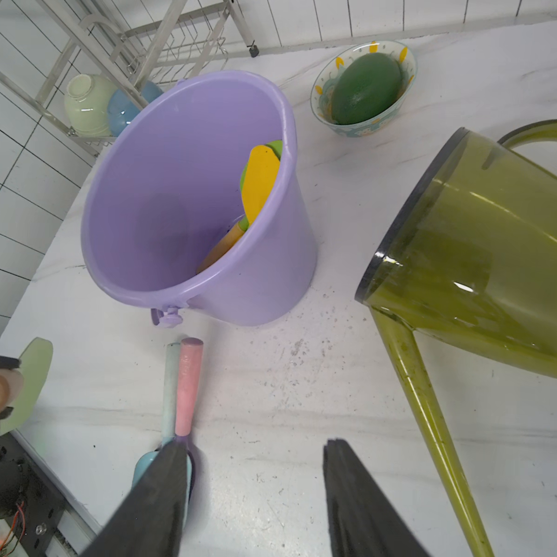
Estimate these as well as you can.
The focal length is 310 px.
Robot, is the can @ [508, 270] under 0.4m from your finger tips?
yes
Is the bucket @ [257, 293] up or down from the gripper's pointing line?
down
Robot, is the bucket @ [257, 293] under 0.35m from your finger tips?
yes
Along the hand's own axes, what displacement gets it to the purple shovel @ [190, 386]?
left: 0.076m, then down: 0.171m, then forward: 0.202m
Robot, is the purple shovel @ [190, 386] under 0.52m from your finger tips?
yes
